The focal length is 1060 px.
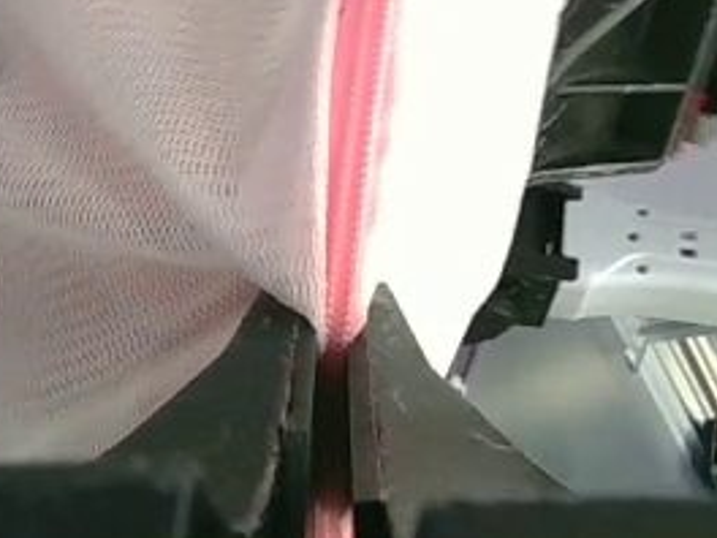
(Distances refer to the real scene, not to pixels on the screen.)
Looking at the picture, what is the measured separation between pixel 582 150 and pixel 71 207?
176 mm

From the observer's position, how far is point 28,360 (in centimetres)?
13.7

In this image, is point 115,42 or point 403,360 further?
point 115,42

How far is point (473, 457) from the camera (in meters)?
0.087

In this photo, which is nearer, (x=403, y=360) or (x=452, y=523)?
(x=452, y=523)

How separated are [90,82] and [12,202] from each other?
0.73 inches

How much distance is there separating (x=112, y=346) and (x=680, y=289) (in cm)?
47.2

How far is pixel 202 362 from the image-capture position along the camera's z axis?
0.412 feet

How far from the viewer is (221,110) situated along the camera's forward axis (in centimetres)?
12.5

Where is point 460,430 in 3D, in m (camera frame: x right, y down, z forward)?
(0.009, 0.014, 0.093)

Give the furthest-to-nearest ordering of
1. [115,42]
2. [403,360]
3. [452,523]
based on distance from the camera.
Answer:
[115,42]
[403,360]
[452,523]

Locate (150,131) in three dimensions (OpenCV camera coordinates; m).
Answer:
(-0.025, -0.017, 0.127)

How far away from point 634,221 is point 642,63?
0.981 ft

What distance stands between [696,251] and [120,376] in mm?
480

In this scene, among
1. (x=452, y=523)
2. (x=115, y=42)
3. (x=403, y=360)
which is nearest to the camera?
(x=452, y=523)

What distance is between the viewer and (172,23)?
13.1 cm

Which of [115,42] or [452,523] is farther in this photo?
[115,42]

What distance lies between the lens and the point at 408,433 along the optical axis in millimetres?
92

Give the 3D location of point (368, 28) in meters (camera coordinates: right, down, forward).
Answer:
(0.001, -0.028, 0.120)

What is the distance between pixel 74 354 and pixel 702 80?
0.208m

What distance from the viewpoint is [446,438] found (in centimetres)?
9.1

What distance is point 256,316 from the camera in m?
0.123

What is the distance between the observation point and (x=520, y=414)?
0.789m
